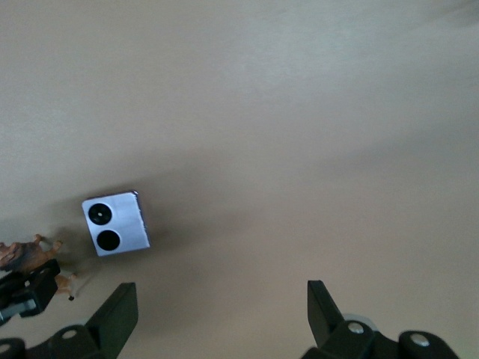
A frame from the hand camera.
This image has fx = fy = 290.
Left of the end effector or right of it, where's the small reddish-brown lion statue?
Left
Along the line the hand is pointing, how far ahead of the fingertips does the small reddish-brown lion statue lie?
Around 18.6 cm
